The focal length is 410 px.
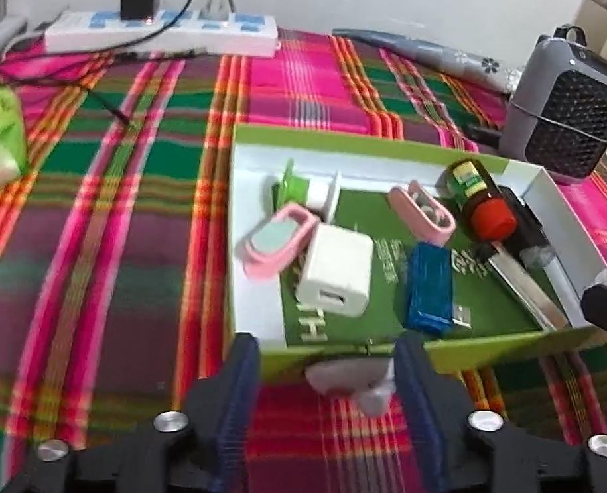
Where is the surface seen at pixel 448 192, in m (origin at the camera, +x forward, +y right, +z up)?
(0.285, 0.106, 0.039)

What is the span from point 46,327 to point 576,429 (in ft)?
0.920

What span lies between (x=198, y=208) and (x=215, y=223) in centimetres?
1.5

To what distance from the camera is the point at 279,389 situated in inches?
6.68

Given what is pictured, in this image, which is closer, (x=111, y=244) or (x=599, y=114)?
(x=111, y=244)

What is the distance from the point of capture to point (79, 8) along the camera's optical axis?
1.530 ft

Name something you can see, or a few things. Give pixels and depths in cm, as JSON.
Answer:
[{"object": "blue USB stick", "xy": [426, 288], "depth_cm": 20.3}, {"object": "red cap", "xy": [493, 220], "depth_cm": 24.1}, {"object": "tray", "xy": [252, 210], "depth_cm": 23.5}, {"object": "white charger cube", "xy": [334, 281], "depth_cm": 18.6}]

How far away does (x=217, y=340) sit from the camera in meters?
0.179

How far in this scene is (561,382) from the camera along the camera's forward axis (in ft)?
0.636

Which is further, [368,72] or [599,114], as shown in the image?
[368,72]

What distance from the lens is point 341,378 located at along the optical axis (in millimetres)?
135

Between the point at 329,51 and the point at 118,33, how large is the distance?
23.9 cm

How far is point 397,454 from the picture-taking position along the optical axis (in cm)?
15.7

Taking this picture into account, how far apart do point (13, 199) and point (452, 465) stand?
260mm

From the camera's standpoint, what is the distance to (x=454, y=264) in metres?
0.239

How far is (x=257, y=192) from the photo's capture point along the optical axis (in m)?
0.245

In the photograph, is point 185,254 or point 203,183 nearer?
point 185,254

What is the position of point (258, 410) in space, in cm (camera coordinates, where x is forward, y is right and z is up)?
(16.1, -1.9, -6.9)
